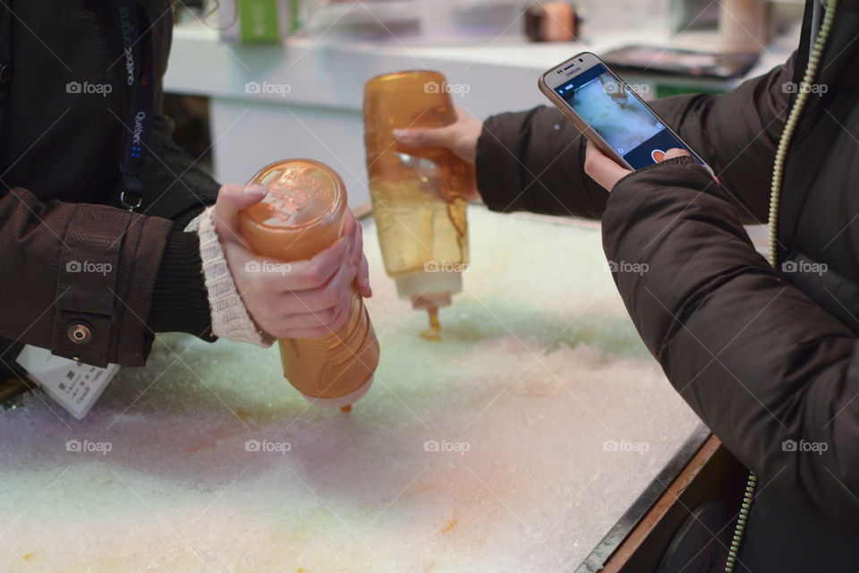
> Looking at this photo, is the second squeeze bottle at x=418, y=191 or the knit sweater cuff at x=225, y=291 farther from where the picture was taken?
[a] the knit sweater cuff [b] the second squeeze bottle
b
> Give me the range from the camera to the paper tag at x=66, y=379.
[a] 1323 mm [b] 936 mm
b
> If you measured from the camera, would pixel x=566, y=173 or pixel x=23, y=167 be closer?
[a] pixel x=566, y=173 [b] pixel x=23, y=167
b
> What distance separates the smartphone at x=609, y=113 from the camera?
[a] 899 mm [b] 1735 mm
a
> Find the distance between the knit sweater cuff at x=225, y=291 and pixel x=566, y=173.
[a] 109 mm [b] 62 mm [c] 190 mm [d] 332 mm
d
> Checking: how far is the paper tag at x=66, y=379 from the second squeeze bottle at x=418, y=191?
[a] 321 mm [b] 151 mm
a
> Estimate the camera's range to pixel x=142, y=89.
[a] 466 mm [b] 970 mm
b
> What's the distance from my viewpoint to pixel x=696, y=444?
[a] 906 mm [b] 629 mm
a
